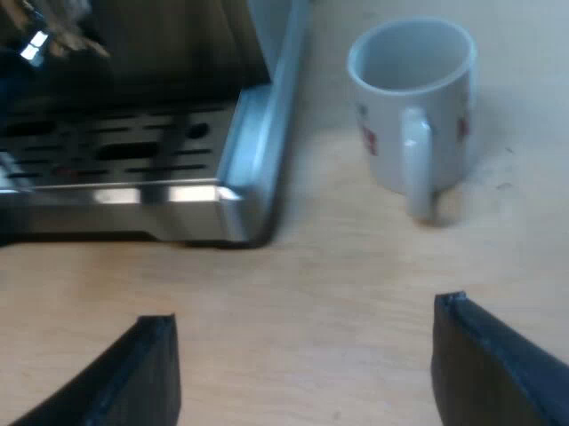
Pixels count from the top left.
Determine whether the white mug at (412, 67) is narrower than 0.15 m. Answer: Yes.
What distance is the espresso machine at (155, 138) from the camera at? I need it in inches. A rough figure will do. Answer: Looks like 17 in.
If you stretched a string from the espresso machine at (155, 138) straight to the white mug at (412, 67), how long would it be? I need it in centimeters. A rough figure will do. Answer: approx 20 cm
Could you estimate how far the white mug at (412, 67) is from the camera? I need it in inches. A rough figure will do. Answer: 16 in from the camera.
